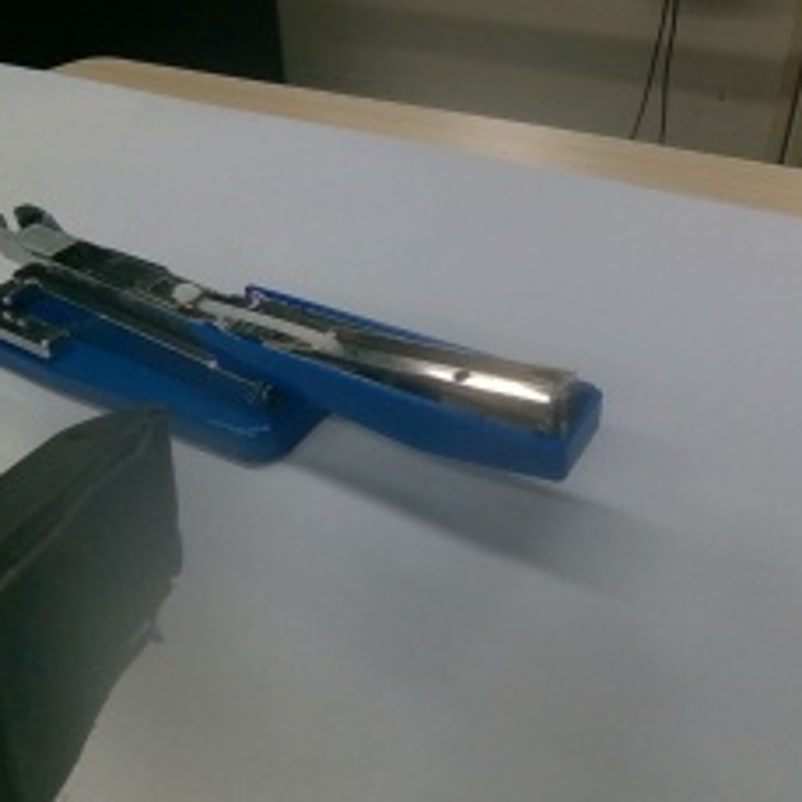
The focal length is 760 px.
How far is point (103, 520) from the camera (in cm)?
7.3
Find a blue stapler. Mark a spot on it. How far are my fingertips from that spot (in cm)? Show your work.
Where the fingertips would meet: pixel (524, 425), depth ≈ 11.2 cm
Blue stapler: pixel (257, 362), depth ≈ 20.6 cm
Forward = object depth − fingertip depth = 20.6 − 11.2 = 9.4 cm
Right of the fingertips ≈ -6.5 cm
Down from the fingertips ≈ -1.1 cm
Distance = √(forward² + right² + down²) = √(9.4² + (-6.5)² + (-1.1)²) = 11.5 cm
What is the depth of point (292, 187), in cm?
35.3
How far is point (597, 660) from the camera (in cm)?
16.3
